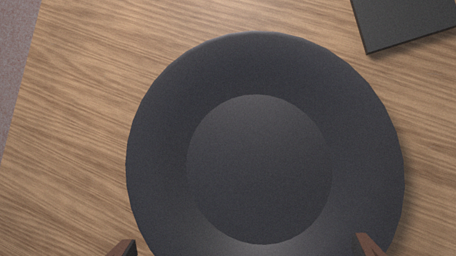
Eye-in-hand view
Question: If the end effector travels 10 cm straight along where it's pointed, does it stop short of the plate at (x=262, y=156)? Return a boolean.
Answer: False

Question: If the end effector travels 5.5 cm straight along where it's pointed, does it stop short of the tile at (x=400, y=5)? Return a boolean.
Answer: True

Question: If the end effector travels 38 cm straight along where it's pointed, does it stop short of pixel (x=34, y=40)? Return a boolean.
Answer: False

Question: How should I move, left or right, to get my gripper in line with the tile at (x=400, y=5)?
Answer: Hmm, right.

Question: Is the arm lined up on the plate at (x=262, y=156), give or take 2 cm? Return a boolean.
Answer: True

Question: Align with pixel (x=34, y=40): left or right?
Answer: Left, judging by the image.

